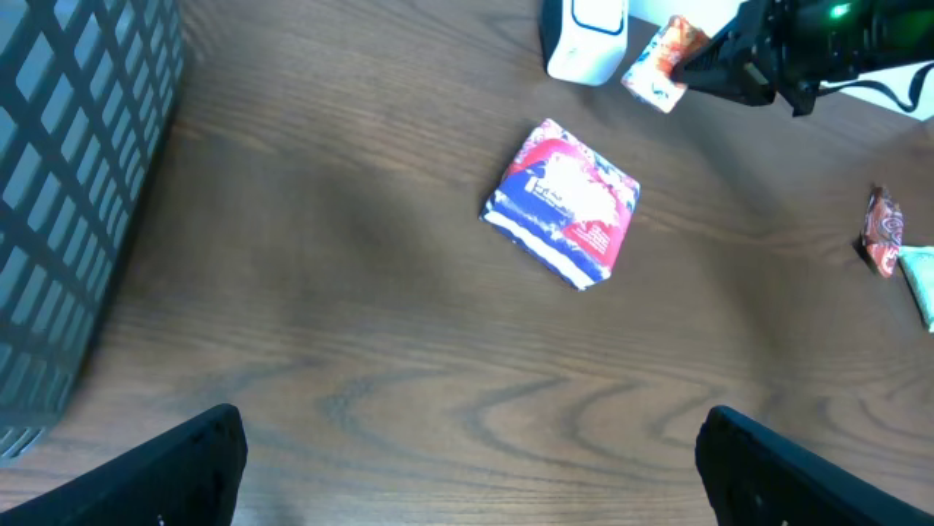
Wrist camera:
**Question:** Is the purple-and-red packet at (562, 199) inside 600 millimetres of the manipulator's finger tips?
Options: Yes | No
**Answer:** Yes

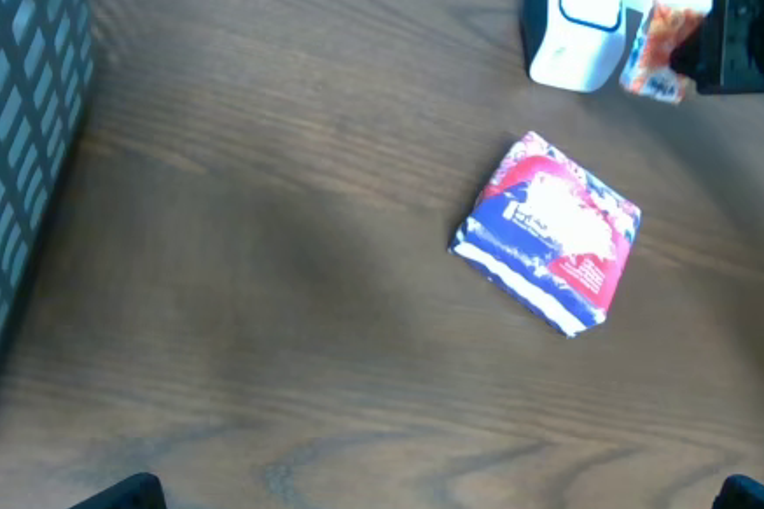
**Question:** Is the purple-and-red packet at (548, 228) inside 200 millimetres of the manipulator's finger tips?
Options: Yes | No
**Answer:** No

